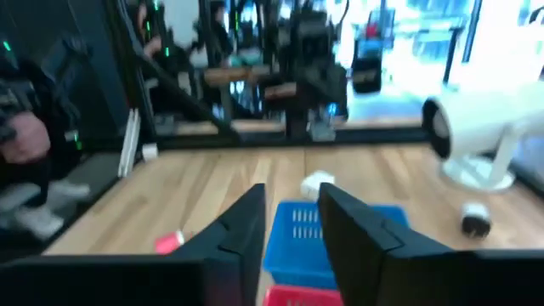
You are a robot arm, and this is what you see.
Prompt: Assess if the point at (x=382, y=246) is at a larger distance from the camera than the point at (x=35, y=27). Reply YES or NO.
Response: NO

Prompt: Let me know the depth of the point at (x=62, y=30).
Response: 2616 mm

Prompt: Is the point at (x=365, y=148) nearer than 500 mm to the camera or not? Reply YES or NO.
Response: NO

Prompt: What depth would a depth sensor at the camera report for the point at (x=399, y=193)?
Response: 456 mm

